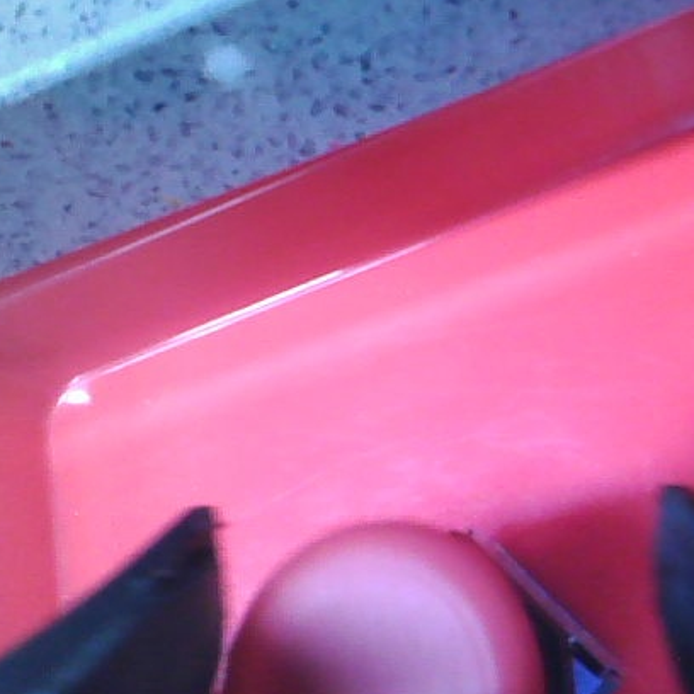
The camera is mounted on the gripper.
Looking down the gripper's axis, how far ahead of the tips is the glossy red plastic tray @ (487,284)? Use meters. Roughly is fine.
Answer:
0.08 meters along the approach axis.
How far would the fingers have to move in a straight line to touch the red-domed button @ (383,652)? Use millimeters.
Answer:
roughly 24 millimeters
